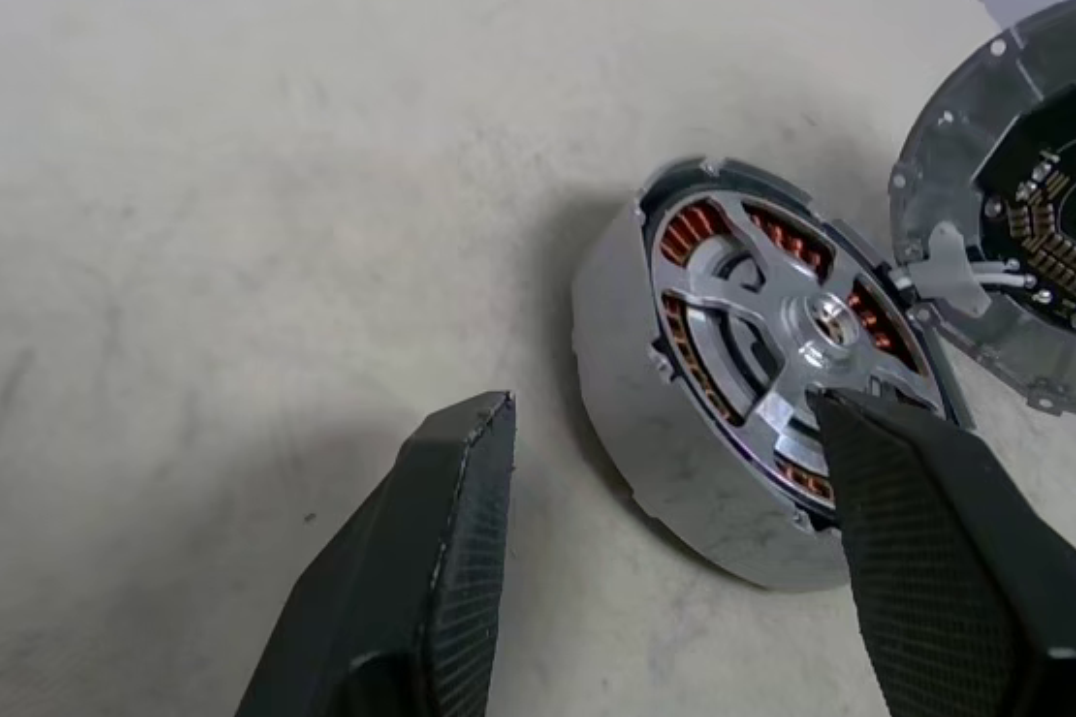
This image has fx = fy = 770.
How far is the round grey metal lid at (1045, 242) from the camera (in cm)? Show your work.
Real size ≈ 9.4 cm
Edges: (1045, 10), (1045, 409)
Size in the image = 409 - 10 = 399 px
Depth = focal length * real size / size in the image = 770 * 9.4 / 399 = 18.1 cm
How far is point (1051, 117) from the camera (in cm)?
17.7
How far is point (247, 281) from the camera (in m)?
0.129
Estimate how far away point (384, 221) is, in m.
0.152
